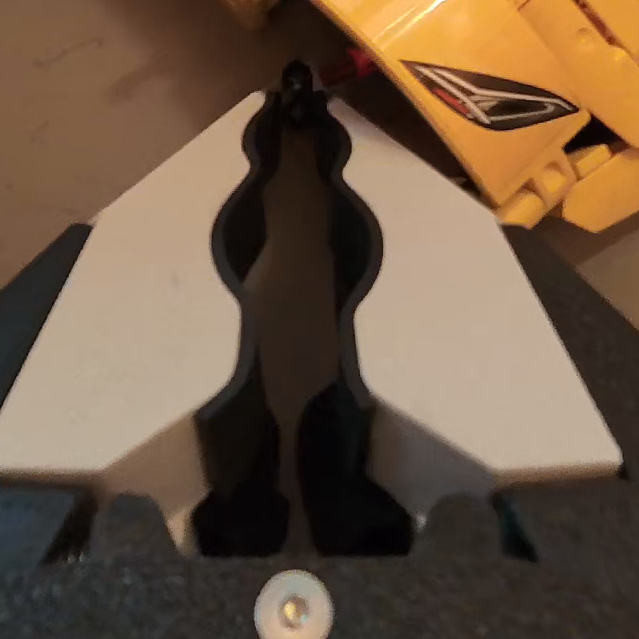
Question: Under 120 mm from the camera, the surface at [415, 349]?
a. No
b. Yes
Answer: b

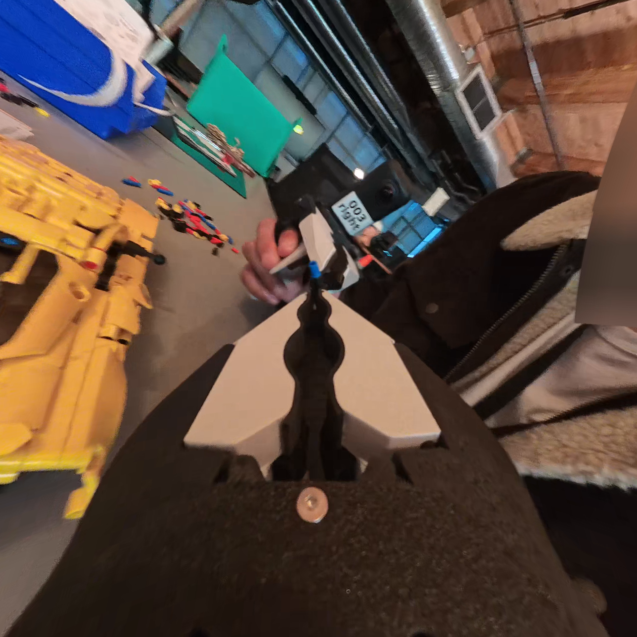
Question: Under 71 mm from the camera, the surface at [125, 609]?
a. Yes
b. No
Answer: a

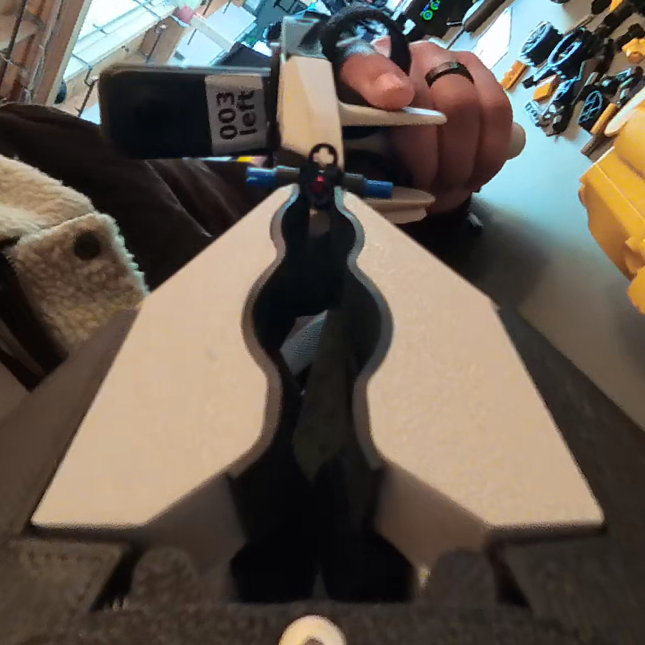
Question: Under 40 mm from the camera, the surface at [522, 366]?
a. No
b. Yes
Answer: a

